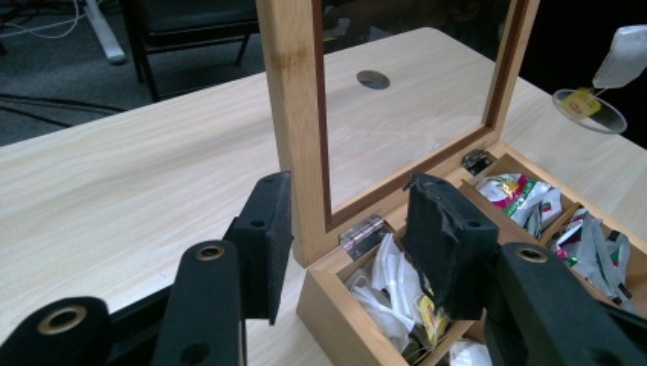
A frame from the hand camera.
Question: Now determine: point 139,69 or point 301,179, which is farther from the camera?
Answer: Point 139,69

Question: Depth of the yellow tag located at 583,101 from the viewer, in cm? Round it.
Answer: 34 cm

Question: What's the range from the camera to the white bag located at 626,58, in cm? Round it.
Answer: 28 cm

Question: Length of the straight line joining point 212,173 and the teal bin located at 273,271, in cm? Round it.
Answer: Not in frame

